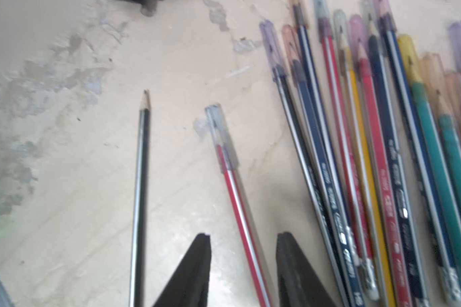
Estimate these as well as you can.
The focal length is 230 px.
Please identify which of the bare black pencil at (142,182) and the red-striped pencil at (236,200) is closest to the gripper fingertips. Tell me briefly.
Pretty sure it's the red-striped pencil.
